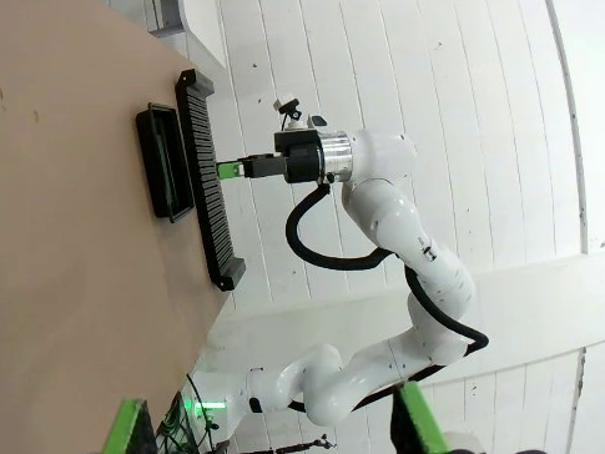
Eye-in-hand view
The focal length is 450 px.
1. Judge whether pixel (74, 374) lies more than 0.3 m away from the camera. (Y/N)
Y
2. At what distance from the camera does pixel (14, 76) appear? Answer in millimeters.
About 341 mm.
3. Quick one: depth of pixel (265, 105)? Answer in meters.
It's roughly 2.107 m from the lens.
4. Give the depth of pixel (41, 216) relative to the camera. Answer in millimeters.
The depth is 370 mm.
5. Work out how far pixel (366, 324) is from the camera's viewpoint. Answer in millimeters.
Depth: 2160 mm.
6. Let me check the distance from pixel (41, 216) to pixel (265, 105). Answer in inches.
I get 72.0 in.
